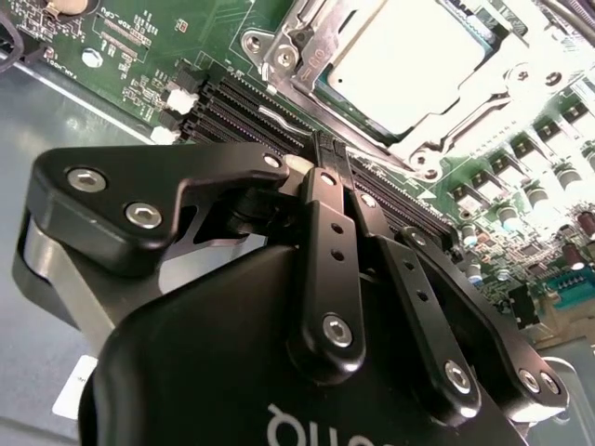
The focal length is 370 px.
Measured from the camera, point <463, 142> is 15.4 centimeters away.
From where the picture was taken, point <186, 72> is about 13.3 centimeters away.
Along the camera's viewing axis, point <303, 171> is 13.4 centimeters out.
